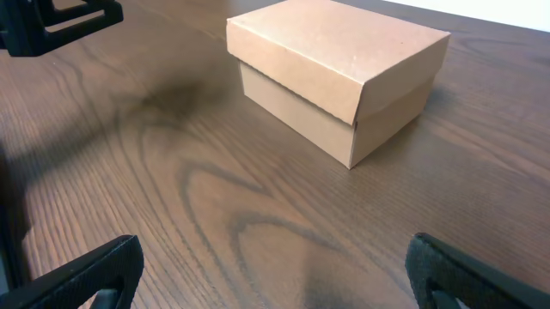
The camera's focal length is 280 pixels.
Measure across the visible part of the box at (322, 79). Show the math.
Actual span ≈ 22.9 cm
Endpoints: (234, 55), (423, 107)
Apparent span = √((423 − 234)² + (107 − 55)²) = 196 px
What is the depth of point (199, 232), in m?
0.252
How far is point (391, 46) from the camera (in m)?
0.248
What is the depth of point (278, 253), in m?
0.232
